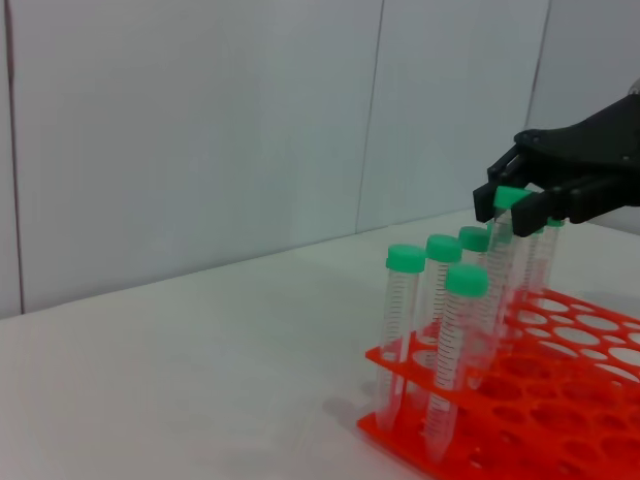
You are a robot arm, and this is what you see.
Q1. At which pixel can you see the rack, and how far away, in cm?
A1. (549, 408), 33cm

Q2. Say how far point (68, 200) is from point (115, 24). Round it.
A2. 14cm

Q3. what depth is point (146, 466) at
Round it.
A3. 33cm

